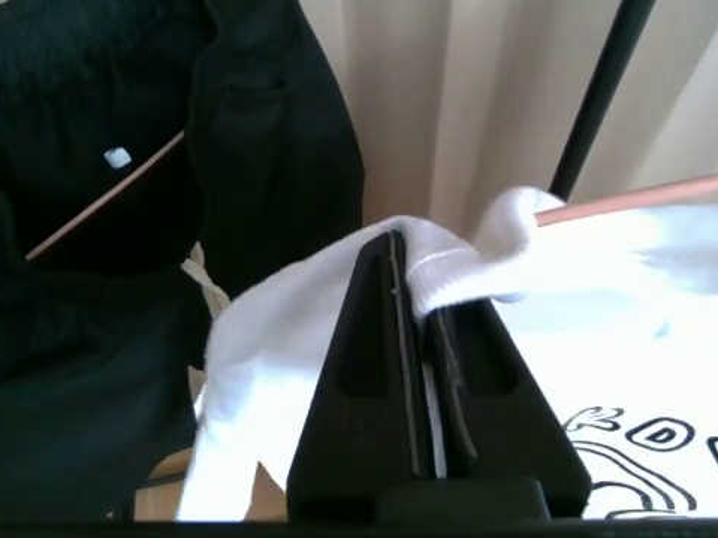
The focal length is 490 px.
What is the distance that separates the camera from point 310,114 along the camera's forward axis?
0.462m

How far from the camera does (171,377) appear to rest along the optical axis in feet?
1.429

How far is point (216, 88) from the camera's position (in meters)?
0.360

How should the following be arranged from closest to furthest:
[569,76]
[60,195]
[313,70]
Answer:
[60,195], [313,70], [569,76]

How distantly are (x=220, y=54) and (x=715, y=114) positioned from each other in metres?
0.728

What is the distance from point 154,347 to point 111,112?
0.574ft

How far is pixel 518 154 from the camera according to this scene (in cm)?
75.5

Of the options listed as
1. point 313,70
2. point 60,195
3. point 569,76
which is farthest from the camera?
point 569,76

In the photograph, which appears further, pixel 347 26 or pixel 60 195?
pixel 347 26

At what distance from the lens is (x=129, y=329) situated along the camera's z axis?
1.130 feet

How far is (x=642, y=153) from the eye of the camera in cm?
76.8

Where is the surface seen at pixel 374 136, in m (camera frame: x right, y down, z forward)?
(0.023, -0.192, 0.705)

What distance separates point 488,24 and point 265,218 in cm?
36.2

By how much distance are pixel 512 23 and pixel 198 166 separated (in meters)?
0.437

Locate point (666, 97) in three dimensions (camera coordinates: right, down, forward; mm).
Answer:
(437, -244, 675)

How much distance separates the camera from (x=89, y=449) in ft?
1.283

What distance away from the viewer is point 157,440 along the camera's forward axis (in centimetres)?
48.8

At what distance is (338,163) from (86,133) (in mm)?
255

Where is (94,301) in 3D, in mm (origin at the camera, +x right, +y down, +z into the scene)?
(-162, 20, 302)

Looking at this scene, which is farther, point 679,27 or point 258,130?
point 679,27

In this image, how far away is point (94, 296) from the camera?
29.9cm

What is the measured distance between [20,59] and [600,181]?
808mm

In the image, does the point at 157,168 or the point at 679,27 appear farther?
the point at 679,27
